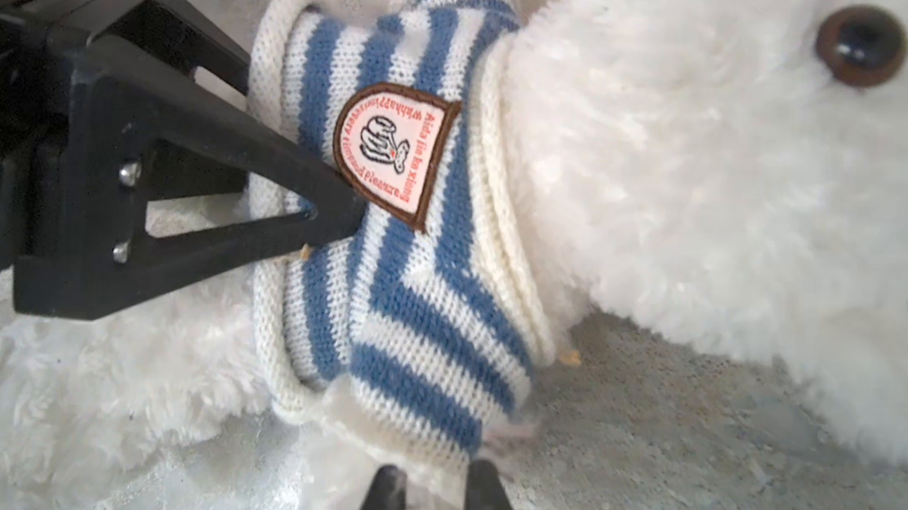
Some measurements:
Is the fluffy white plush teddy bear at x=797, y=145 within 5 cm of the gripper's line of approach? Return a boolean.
False
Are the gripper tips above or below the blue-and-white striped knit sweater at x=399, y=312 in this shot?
The gripper tips appear below the blue-and-white striped knit sweater at x=399, y=312 in the shot.
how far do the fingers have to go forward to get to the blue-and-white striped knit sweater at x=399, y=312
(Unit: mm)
Something like 48 mm.
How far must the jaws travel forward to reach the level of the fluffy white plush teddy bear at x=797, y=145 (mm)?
Still 38 mm.
